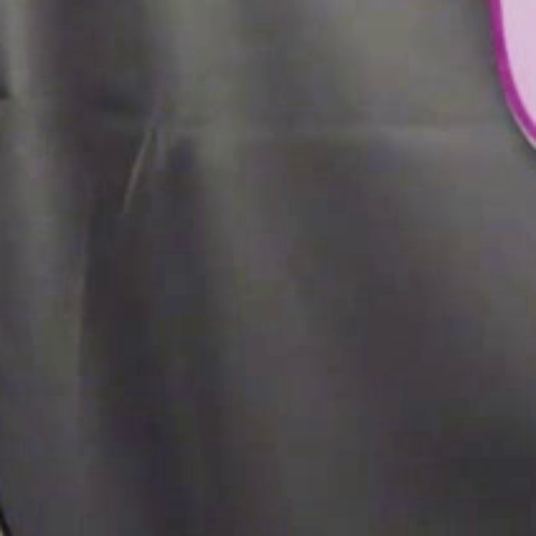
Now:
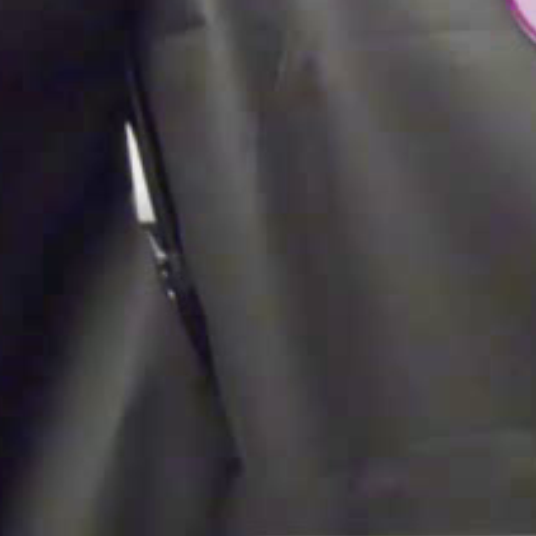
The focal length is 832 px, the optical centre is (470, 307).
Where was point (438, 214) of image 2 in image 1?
[436, 237]
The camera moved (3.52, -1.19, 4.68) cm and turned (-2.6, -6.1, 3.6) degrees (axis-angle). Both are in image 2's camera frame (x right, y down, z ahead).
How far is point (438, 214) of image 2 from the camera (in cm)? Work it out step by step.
In image 1: (436, 237)
Lens distortion: too large to triangulate
Depth ≈ 33.5 cm
